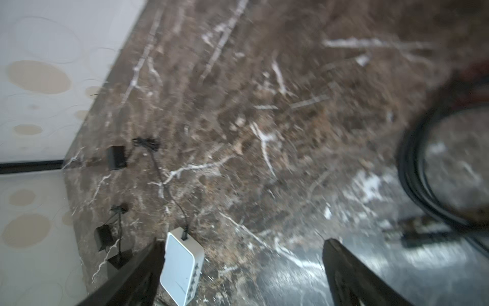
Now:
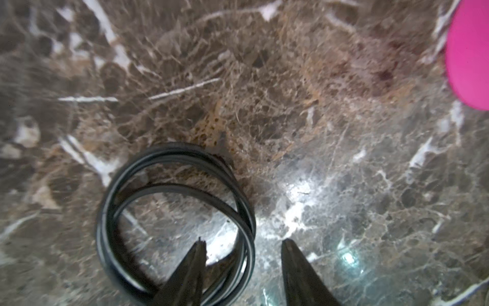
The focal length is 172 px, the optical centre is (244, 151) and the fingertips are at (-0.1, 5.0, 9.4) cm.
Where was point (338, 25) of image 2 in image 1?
[415, 60]
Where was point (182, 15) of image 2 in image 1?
[312, 68]
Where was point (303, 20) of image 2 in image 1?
[385, 61]
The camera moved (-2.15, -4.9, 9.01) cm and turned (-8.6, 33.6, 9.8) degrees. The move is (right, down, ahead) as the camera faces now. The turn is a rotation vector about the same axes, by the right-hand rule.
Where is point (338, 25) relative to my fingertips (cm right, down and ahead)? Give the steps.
Match in image 1: (415, 60)
Lens distortion: small
Corrected for the turn = (415, 60) rotated by (8.6, -33.6, -9.8) degrees = (270, 40)
Shift in x = 270 - 338 = -68 px
Pixels from centre = 270 - 244 = 26 px
Depth = (focal length · move right - pixels from centre · move ahead) / shift = (172 · (-2.15) - 26 · 9.01) / (-68) = (-369.8 - 234.26) / (-68) = -604.06 / (-68) = 8.9 cm
Right of the camera ≈ 4.9 cm
Down from the camera ≈ -6.1 cm
Offset = (right, down, depth) - fingertips = (4.9, -6.1, 8.9) - (-0.1, 5.0, 9.4) = (5.0, -11.1, -0.5) cm
Would the fingertips close on that exact spot? no
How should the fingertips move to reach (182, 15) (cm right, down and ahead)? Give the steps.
Match in image 1: (312, 68)
Lens distortion: small, but non-square pixels can throw off triangulation
Depth by eye ≈ 8.6 cm
Right of the camera ≈ -3.1 cm
Down from the camera ≈ -6.3 cm
Offset = (right, down, depth) - fingertips = (-3.1, -6.3, 8.6) - (-0.1, 5.0, 9.4) = (-3.0, -11.3, -0.8) cm
Would the fingertips close on that exact spot? no
